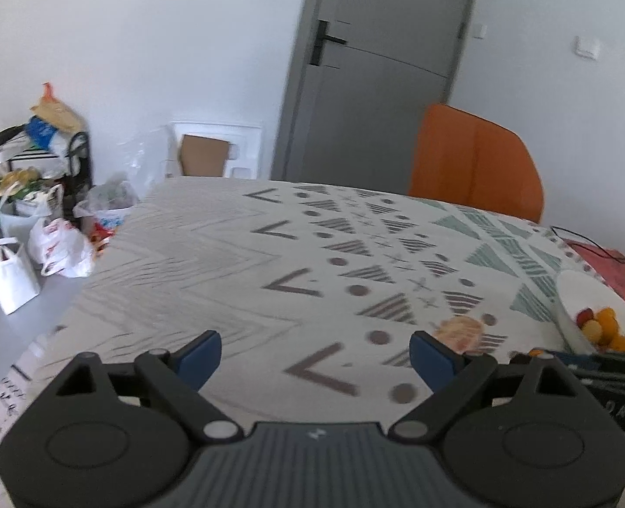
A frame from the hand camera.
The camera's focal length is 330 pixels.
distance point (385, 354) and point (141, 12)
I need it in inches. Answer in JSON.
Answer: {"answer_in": 66.2}
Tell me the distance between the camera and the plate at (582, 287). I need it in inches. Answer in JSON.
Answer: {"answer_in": 12.2}
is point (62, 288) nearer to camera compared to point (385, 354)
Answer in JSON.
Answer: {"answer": false}
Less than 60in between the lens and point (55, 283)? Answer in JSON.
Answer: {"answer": true}
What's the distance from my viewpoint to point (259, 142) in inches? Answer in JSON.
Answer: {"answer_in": 59.7}
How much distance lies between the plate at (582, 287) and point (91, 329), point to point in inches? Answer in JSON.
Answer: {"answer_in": 20.2}
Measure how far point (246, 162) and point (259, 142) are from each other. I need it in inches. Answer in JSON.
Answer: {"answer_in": 4.6}
